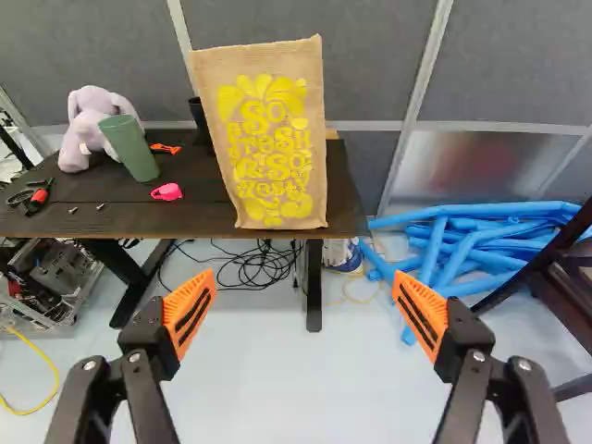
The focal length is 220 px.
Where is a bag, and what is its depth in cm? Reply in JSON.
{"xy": [260, 90], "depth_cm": 35.4}
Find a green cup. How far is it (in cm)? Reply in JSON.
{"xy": [122, 129], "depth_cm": 54.4}
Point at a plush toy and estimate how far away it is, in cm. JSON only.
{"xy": [91, 104], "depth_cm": 69.6}
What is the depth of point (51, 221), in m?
0.535
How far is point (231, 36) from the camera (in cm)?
81.4
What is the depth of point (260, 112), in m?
0.371
